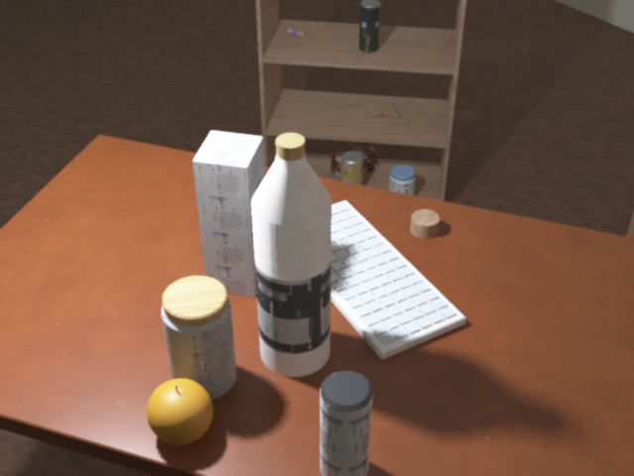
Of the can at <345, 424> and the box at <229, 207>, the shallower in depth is the can.
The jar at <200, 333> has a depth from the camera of 941 mm.
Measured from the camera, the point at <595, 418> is 994 mm away.
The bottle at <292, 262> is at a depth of 933 mm.
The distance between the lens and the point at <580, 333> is 1104 mm.
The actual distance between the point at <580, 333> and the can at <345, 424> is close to 408 mm.
